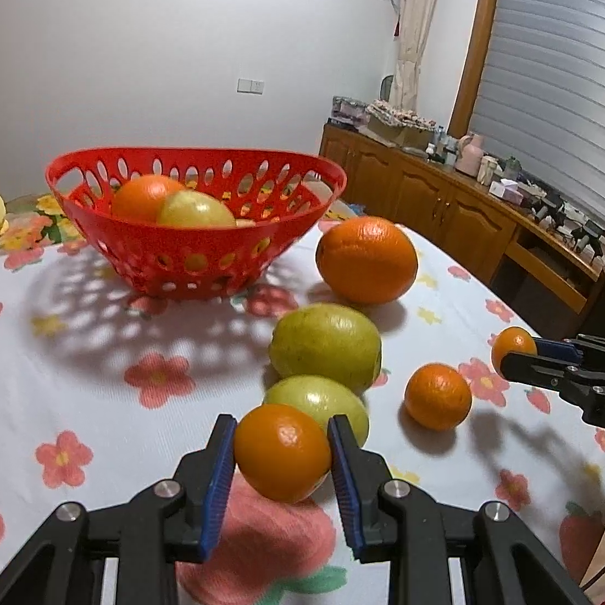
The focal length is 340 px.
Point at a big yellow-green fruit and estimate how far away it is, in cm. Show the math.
Position in the image: (320, 397)
Endpoints: (278, 381), (369, 426)
Apparent span = sqrt((369 - 278)^2 + (426 - 381)^2) = 102 px
Physical span ≈ 5.0 cm
Distance from the camera = focal length * physical span / apparent span = 340 * 5.0 / 102 = 16.7 cm
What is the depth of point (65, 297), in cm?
23.9
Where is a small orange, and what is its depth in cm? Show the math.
Position in the image: (281, 449)
Endpoints: (245, 415), (317, 486)
Apparent span = sqrt((317 - 245)^2 + (486 - 415)^2) = 101 px
Physical span ≈ 3.3 cm
Distance from the camera = focal length * physical span / apparent span = 340 * 3.3 / 101 = 11.1 cm
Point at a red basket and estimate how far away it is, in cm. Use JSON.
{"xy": [177, 263], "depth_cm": 19.9}
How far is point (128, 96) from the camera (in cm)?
139.7
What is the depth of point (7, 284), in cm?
23.5
